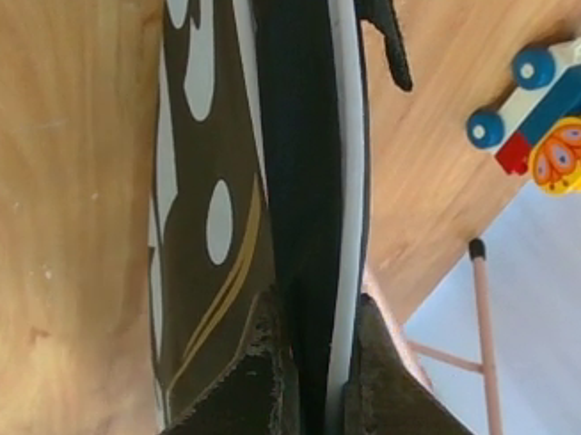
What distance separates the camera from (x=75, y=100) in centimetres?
31.4

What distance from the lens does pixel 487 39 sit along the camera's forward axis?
0.460m

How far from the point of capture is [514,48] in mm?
489

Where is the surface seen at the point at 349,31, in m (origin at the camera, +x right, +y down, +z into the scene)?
(0.008, -0.026, 0.105)

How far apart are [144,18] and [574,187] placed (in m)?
0.330

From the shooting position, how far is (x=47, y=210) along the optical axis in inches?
14.61

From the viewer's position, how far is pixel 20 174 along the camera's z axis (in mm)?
338

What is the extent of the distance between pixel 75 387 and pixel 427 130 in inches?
13.03

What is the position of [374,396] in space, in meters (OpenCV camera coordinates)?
(0.011, 0.023, 0.096)

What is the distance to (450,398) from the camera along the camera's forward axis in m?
1.103

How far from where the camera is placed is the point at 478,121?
0.540m

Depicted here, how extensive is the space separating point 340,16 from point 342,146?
1.8cm

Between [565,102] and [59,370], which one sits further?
[59,370]

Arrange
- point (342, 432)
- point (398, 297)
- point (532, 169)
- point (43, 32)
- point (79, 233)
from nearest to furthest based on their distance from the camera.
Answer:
point (342, 432) < point (43, 32) < point (79, 233) < point (532, 169) < point (398, 297)

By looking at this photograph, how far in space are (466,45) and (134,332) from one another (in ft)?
1.011

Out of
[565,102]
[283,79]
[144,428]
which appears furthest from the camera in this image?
[144,428]

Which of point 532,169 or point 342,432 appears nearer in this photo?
point 342,432

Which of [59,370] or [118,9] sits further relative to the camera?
[59,370]

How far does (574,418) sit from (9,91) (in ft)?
2.609

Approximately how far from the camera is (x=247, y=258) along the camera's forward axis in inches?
5.60

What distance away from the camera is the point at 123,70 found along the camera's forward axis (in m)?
0.313

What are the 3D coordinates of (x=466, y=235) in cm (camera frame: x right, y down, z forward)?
(19.4, 2.0, 83.6)

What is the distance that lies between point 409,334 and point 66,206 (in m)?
0.829
